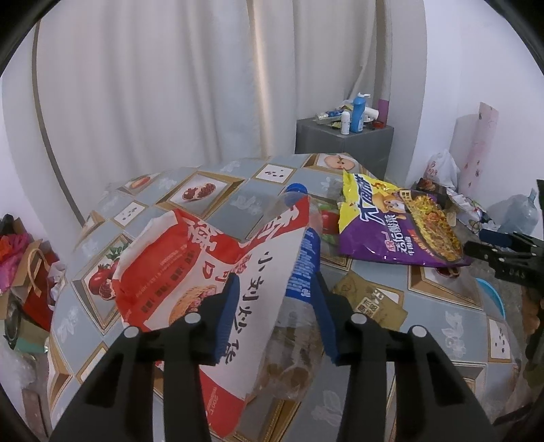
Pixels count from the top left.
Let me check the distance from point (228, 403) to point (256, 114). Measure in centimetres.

about 101.8 centimetres

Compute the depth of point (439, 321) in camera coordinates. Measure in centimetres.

about 15.1 centimetres

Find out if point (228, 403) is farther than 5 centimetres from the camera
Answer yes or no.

yes

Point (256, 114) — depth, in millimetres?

about 882 millimetres

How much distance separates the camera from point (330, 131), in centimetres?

about 83.4 centimetres

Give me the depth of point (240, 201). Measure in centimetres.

about 31.8 centimetres

